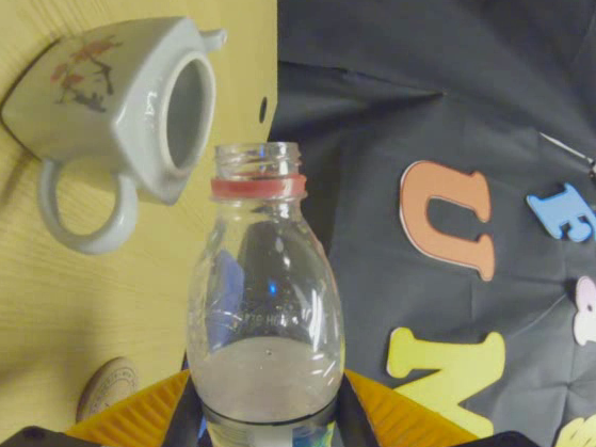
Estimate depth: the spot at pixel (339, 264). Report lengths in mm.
728 mm
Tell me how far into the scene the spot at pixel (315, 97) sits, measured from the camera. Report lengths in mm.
1010 mm
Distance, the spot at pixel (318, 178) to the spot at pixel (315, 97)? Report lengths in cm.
36.3 cm
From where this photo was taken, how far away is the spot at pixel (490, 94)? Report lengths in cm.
106.0 cm
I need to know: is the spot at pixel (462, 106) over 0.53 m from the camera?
Yes
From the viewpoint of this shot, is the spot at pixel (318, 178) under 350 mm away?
No
